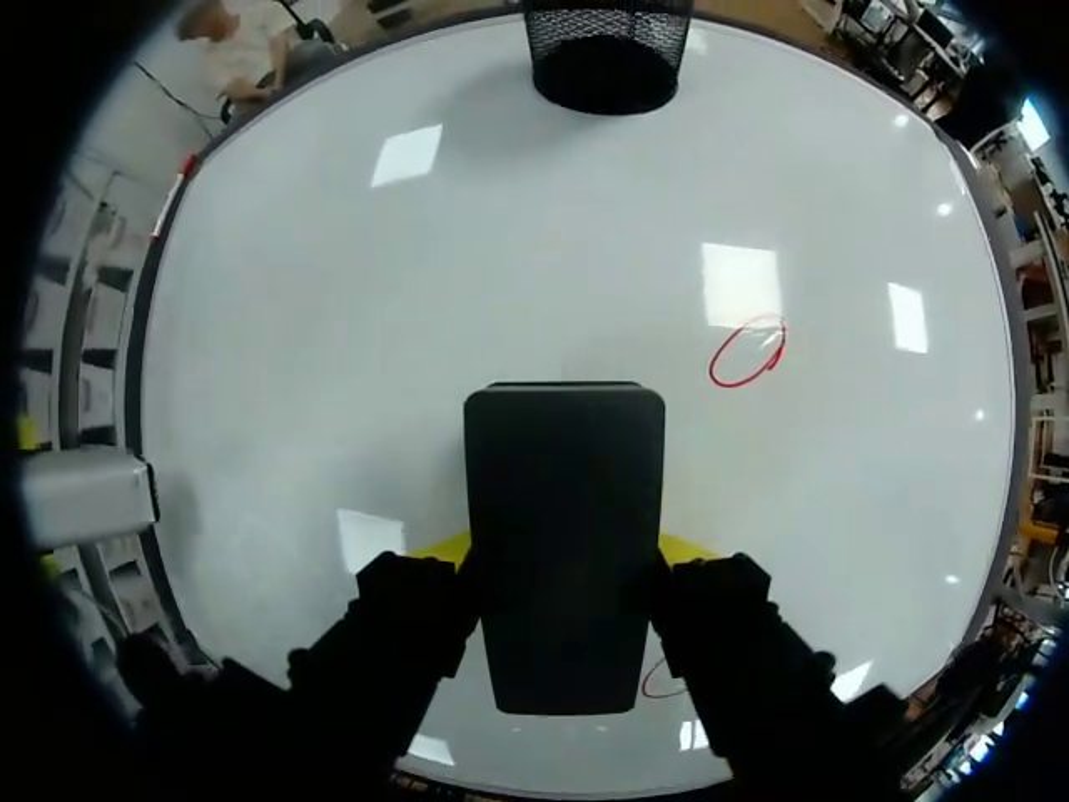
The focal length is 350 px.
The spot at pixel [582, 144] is 0.0 cm above the tabletop.
